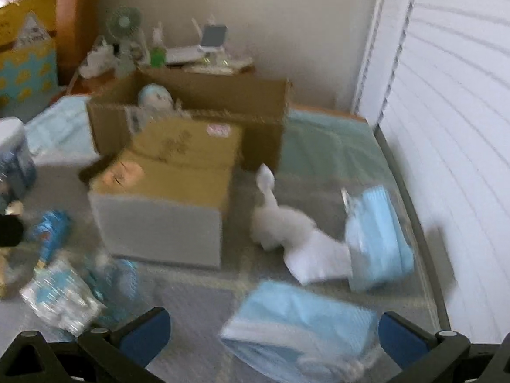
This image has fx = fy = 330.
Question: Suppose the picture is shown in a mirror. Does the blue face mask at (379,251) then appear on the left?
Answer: yes

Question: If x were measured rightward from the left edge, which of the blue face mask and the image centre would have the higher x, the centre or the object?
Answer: the object

